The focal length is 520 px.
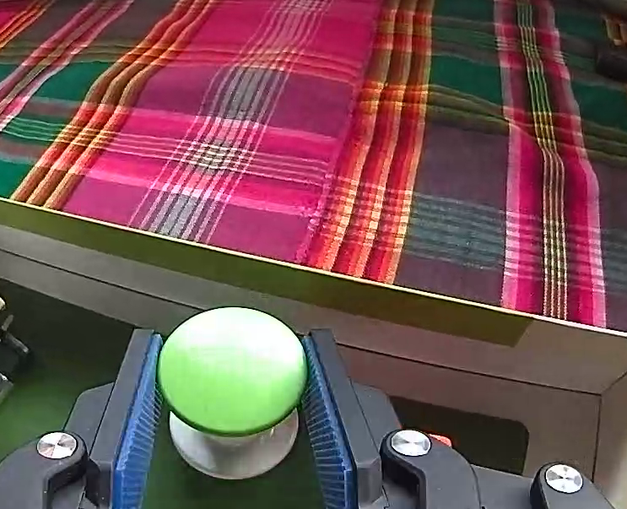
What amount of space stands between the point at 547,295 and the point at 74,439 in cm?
14.8

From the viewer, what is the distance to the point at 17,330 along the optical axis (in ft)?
0.512

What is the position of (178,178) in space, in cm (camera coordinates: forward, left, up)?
(19.8, 5.3, 3.0)

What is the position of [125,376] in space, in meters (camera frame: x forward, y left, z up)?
(0.098, 0.037, -0.025)

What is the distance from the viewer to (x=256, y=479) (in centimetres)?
13.0

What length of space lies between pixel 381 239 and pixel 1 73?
24.8 cm

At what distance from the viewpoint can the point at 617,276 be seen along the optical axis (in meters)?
0.167

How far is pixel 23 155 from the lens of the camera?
21.1cm

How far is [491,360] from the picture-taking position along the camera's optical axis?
0.132 metres

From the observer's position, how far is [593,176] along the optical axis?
0.637 feet

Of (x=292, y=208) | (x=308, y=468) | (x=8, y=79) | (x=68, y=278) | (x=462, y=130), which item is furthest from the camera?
(x=8, y=79)

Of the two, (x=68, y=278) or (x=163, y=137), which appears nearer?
(x=68, y=278)

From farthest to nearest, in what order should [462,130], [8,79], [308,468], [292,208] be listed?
[8,79] → [462,130] → [292,208] → [308,468]

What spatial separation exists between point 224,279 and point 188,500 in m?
0.062

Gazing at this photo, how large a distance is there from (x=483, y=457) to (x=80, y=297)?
136 mm

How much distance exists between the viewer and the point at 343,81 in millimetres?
232

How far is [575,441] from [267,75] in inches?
7.88

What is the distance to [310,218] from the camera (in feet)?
0.607

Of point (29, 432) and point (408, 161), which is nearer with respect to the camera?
point (29, 432)

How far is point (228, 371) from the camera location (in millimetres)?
113

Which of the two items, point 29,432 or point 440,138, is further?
point 440,138

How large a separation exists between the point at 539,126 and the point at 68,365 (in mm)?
212

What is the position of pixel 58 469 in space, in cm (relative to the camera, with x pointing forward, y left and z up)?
(7.0, 3.9, -3.5)
